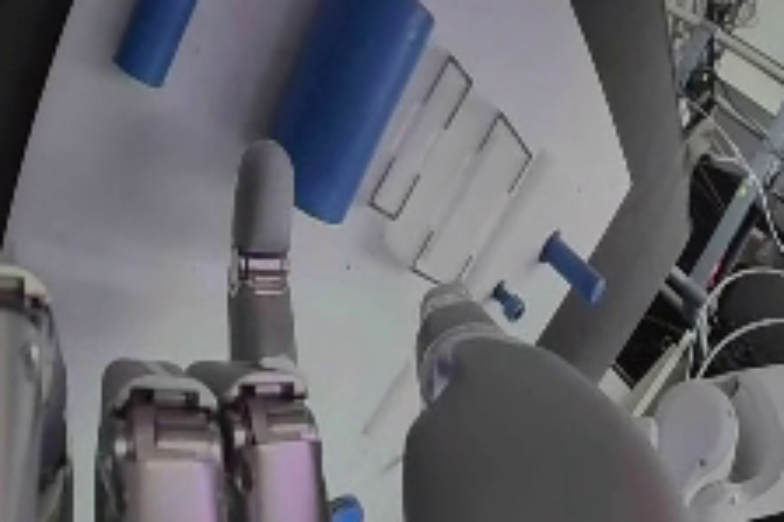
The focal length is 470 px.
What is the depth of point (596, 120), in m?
0.260
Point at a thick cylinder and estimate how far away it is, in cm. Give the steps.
Location: (355, 78)
Endpoints: (292, 69), (394, 114)
Span in pixels = √((394 - 292)² + (114 - 69)²) = 111 px
Physical span ≈ 3.1 cm
Depth = focal length · physical span / span in pixels = 470 · 3.1 / 111 = 13.1 cm
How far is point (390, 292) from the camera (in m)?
0.231
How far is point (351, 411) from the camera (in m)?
0.267
